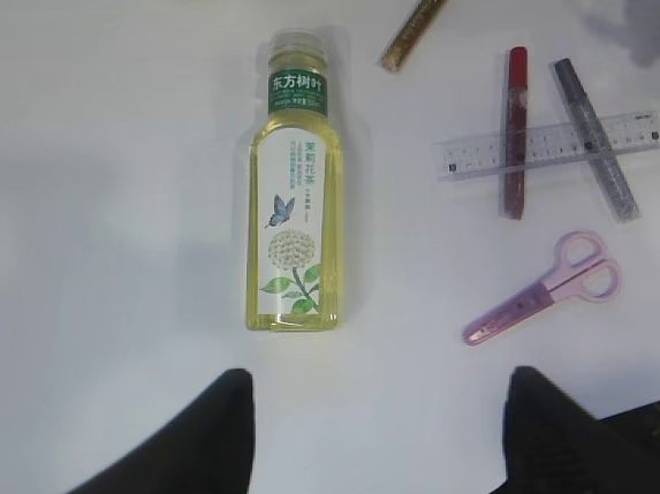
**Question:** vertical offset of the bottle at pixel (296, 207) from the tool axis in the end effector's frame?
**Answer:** 1.0 in down.

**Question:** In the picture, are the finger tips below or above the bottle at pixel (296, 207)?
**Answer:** Below.

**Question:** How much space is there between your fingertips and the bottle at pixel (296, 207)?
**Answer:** 9.6 in.

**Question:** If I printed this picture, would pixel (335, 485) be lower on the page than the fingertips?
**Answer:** Yes.

